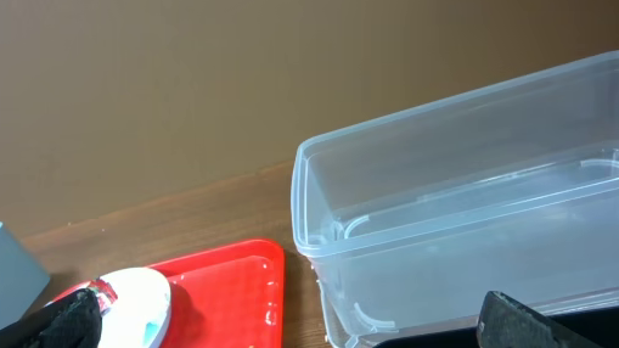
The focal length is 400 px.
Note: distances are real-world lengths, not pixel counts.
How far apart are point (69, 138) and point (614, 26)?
2.657 feet

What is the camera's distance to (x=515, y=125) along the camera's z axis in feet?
1.307

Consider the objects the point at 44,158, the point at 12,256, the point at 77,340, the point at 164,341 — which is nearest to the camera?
the point at 77,340

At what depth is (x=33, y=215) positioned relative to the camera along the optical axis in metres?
0.678

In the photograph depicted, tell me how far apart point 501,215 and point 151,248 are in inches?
17.37

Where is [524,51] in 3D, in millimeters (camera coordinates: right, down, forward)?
(300, -171, 560)

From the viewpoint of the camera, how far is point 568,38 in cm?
55.2

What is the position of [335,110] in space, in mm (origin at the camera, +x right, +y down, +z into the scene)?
(38, -96, 595)

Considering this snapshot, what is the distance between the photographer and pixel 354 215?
43.6cm

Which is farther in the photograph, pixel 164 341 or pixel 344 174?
pixel 344 174

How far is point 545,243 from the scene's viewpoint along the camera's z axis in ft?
0.837

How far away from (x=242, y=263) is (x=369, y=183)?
162 millimetres

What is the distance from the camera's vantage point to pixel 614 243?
0.841 feet

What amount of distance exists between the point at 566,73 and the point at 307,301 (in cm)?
31.8

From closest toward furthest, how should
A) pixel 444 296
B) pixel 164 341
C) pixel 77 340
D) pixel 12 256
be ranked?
pixel 77 340 → pixel 444 296 → pixel 164 341 → pixel 12 256

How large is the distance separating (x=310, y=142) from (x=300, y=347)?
189mm

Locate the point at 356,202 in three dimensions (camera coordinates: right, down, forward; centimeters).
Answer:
(5.2, 3.1, 44.0)

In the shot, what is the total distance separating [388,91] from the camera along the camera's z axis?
584mm

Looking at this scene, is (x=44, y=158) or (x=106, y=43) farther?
(x=44, y=158)

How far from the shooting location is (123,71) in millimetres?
561

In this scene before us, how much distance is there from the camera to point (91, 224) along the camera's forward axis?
653mm

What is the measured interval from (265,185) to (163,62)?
0.232m

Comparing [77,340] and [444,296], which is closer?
[77,340]
